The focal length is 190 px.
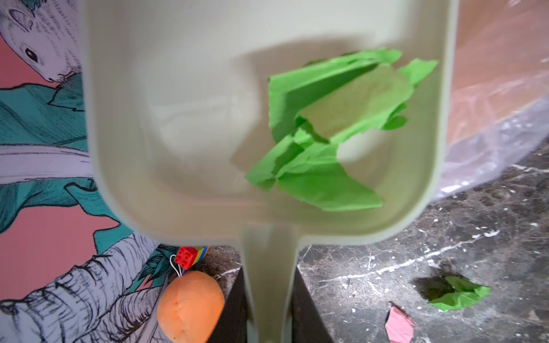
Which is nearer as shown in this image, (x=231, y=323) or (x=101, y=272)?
(x=231, y=323)

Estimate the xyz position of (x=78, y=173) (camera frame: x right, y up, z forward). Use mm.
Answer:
(-289, -11, 292)

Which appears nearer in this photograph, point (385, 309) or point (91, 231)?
point (91, 231)

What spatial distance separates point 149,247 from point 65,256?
5.55 inches

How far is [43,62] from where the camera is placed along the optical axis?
0.272 m

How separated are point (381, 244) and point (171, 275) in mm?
446

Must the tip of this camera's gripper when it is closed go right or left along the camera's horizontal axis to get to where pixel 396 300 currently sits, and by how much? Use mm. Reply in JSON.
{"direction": "right", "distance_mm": 230}

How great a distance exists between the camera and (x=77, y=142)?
297 millimetres

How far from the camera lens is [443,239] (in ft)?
1.095

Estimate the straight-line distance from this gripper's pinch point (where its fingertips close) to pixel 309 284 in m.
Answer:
0.342

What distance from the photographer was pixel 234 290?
0.078 m

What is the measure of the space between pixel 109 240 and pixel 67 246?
2.25 inches

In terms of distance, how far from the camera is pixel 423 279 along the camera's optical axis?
338mm

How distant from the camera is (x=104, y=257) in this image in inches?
12.22

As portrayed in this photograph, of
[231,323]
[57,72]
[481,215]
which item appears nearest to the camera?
[231,323]

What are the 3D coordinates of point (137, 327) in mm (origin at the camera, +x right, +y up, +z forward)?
(-238, -274, 349)

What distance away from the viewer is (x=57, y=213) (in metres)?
0.262

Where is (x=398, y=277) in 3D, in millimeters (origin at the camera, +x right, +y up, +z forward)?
(234, -189, 347)

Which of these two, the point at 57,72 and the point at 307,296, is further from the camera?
the point at 57,72

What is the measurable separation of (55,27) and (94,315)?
413 mm

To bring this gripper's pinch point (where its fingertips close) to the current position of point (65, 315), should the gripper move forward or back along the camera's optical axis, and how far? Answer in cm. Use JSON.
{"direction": "forward", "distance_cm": 16.2}

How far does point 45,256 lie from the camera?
24.5 cm

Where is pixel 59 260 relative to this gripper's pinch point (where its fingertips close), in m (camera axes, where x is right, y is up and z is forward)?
(-0.279, -0.069, 0.163)

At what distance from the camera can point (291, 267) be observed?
0.071 meters

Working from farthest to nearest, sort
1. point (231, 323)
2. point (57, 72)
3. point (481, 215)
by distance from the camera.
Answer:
point (481, 215)
point (57, 72)
point (231, 323)

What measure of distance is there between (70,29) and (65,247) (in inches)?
12.61

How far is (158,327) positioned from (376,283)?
0.436 m
